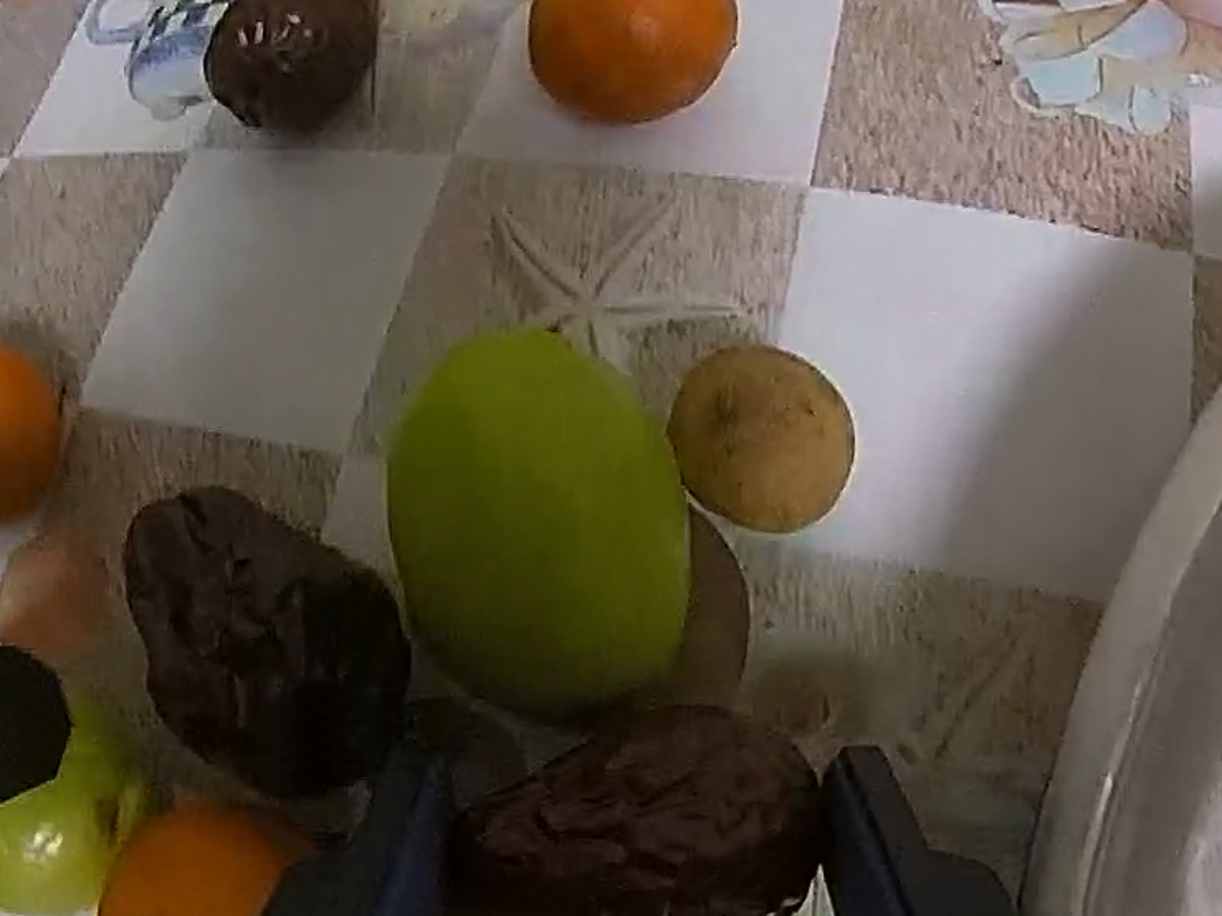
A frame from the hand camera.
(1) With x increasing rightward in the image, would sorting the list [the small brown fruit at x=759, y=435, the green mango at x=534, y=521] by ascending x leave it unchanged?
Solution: no
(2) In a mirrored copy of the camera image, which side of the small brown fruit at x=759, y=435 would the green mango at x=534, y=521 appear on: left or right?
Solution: right
